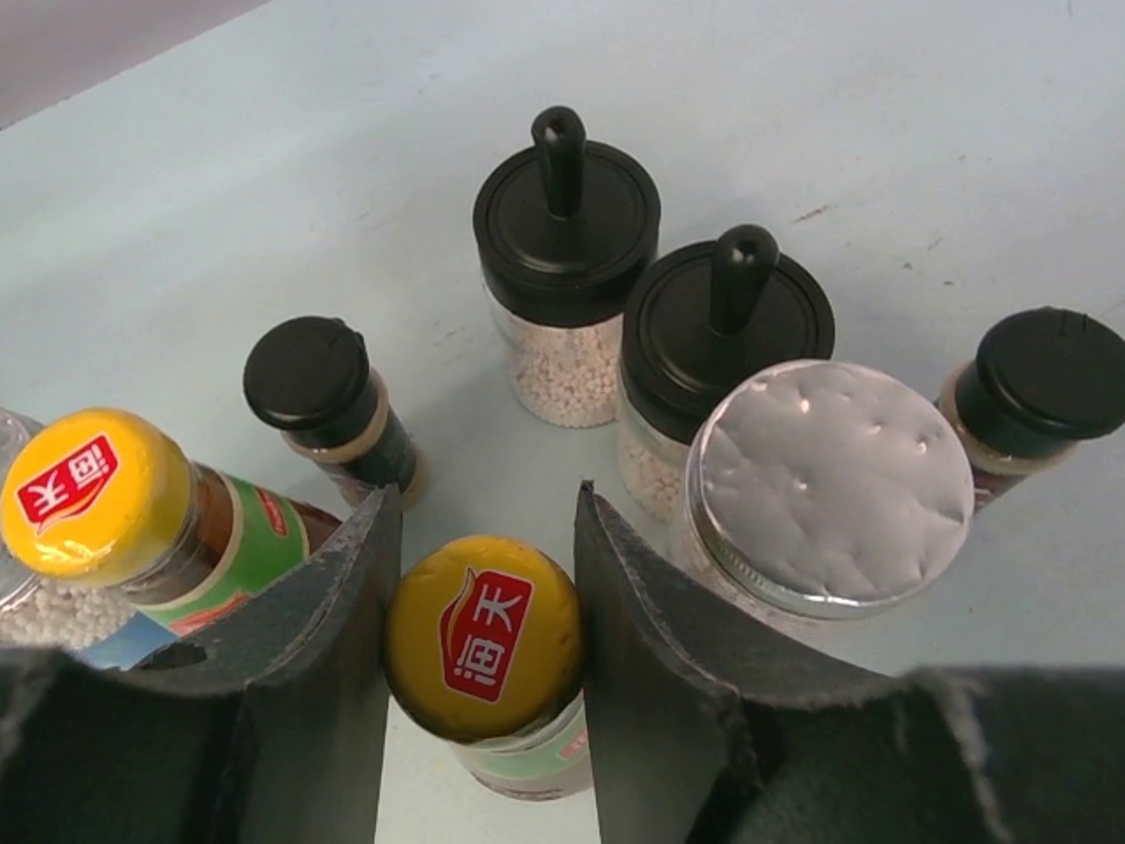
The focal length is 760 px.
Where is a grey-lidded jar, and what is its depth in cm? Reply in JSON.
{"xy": [823, 517], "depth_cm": 15.7}
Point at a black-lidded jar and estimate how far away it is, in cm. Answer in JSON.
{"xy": [1046, 391], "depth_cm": 20.7}
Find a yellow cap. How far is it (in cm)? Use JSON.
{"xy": [482, 614], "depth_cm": 11.9}
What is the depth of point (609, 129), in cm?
39.9
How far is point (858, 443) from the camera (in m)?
0.163
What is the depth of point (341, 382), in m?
0.237
